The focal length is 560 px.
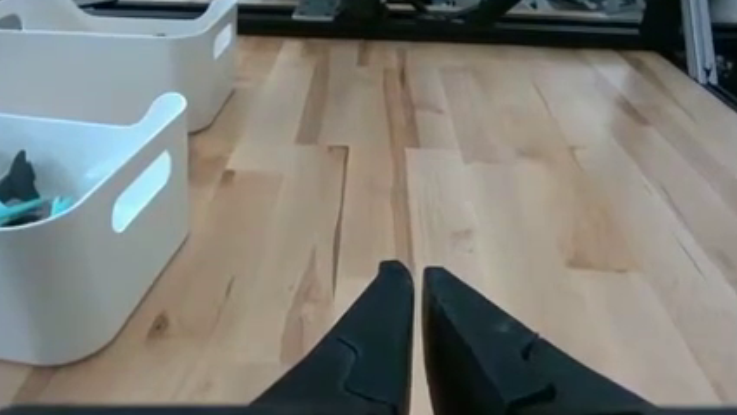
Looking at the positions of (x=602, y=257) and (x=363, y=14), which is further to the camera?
(x=363, y=14)

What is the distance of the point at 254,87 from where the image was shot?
572mm

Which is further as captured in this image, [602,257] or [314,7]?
[314,7]

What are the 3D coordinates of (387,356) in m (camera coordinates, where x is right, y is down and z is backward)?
(0.002, 0.018, -0.070)

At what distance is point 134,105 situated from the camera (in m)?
0.433

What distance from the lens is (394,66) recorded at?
2.072 feet

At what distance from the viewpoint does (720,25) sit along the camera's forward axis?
714 mm

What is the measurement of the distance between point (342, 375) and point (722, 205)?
442 millimetres

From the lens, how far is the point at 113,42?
404 millimetres

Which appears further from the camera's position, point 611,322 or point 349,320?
point 611,322

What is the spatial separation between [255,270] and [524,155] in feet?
0.823

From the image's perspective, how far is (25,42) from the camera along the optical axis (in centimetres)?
40.6

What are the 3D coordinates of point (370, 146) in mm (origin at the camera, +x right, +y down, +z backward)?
(1, -51, -467)

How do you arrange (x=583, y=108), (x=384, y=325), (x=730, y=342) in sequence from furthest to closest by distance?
(x=583, y=108) → (x=730, y=342) → (x=384, y=325)

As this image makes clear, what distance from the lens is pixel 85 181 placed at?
1.147 feet

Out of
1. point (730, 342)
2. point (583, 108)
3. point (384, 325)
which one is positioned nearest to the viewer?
point (384, 325)

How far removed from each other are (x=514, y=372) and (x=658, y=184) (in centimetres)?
43.0

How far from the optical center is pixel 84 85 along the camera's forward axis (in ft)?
1.397

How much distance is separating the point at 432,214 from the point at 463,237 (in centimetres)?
3.1

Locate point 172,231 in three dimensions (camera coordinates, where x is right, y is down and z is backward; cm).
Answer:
(-11.2, 1.4, -31.9)

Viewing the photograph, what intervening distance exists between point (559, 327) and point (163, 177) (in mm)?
229

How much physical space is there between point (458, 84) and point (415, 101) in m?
0.067

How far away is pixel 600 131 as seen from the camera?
0.512 meters
